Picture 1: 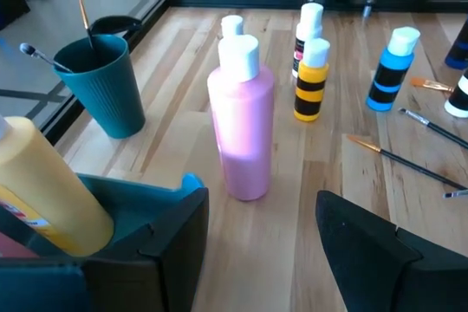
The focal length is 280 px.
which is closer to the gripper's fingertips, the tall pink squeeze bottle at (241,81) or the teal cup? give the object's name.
tall pink squeeze bottle

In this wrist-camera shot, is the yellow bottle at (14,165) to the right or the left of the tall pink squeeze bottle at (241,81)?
left

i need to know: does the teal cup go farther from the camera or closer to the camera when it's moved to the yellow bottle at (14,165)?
closer

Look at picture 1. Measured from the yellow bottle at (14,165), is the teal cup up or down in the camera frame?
up

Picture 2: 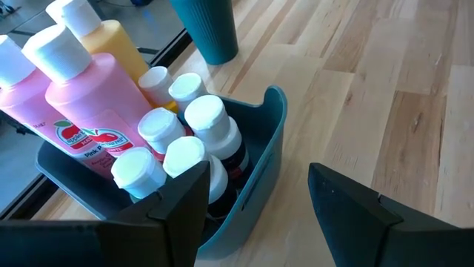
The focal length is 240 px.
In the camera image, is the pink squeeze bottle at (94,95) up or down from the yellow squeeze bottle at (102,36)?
down

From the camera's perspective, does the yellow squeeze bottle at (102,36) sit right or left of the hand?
left

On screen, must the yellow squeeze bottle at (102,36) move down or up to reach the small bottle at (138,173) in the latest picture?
down

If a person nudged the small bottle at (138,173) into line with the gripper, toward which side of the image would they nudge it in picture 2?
right

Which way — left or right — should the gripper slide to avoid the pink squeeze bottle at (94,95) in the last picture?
right

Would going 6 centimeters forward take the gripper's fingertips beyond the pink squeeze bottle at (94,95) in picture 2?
yes

